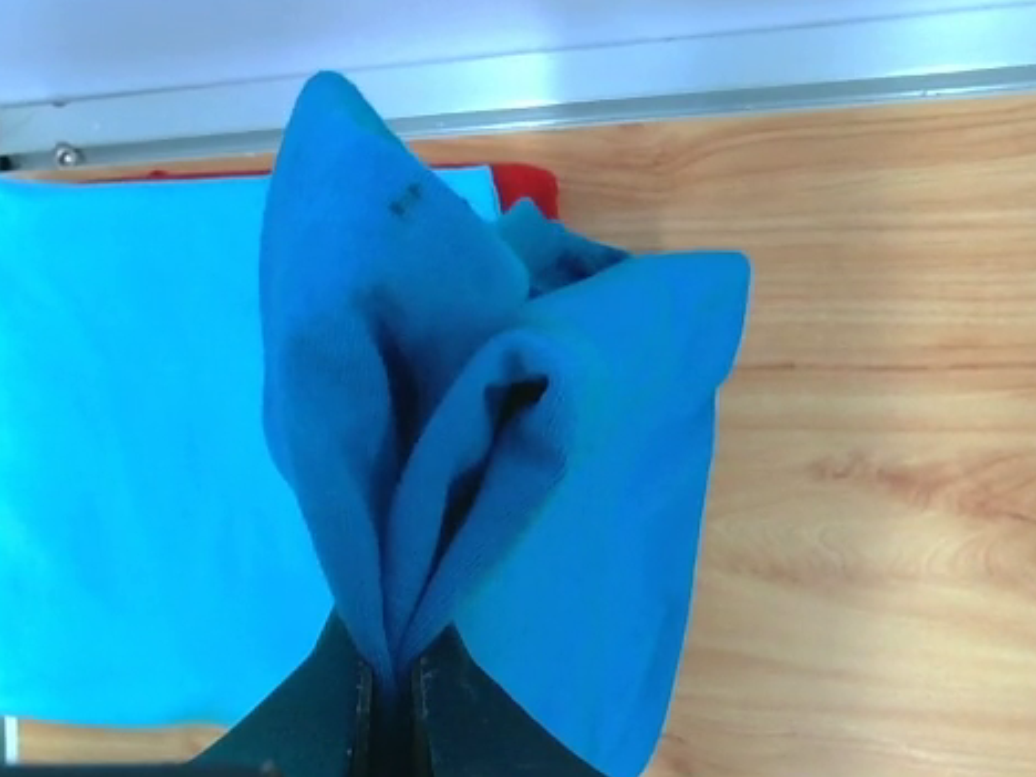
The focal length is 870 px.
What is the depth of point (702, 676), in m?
0.327
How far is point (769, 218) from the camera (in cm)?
31.6
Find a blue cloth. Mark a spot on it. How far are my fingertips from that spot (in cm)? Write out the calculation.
Where the fingertips would meet: pixel (395, 614), depth ~ 14.9 cm
Blue cloth: pixel (149, 578), depth ~ 33.1 cm
Forward = object depth - fingertip depth = 33.1 - 14.9 = 18.2 cm
Right of the fingertips ~ -9.6 cm
Down from the fingertips ~ 1.2 cm
Total distance = sqrt(forward**2 + right**2 + down**2) = sqrt(18.2**2 + (-9.6)**2 + 1.2**2) = 20.6 cm
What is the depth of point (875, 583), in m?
0.312
